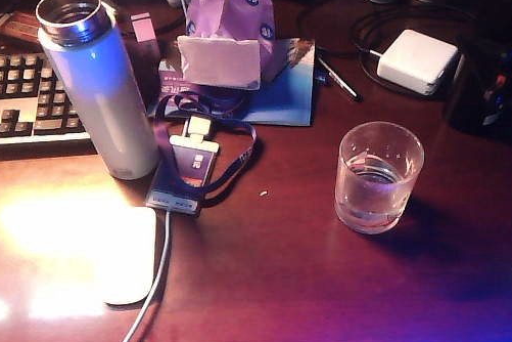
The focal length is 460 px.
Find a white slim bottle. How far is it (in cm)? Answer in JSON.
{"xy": [96, 91], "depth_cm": 42.6}
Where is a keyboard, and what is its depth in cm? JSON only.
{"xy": [0, 98], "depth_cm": 57.9}
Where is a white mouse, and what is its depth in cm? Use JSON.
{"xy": [129, 255], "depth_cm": 48.3}
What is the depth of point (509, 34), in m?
0.449
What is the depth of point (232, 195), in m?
0.529
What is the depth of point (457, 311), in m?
0.452
